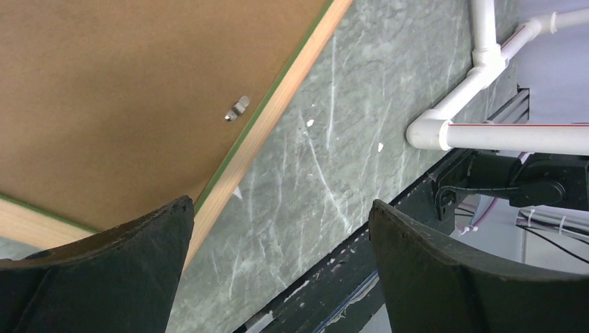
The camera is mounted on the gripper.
(1) How far from the camera would you say point x=84, y=130 is? Give it in centimeters. Digits only.
Solution: 15.5
(2) Say whether point x=310, y=166 is located less than 20cm from the camera that shot this.
Solution: no
(3) Please tell me the depth of point x=296, y=271 as seen from the camera. Give it in centimeters. Digits only.
Solution: 28.3
(4) Could you work out the distance between point x=183, y=301 and point x=220, y=209? Give it in centimeters. Digits only.
Solution: 7.7
(5) does point x=183, y=301 exceed 10cm in distance from the camera
Solution: yes
(6) From where this photo was taken, how far away is point x=220, y=209? Give it in centimeters. Digits only.
Solution: 20.3
(7) i need the depth for point x=159, y=132
Give it in centimeters. Digits only.
Solution: 17.8
(8) Checking: how far is point x=226, y=156 from my camera right now? Give it in centimeters. Digits only.
Solution: 20.5
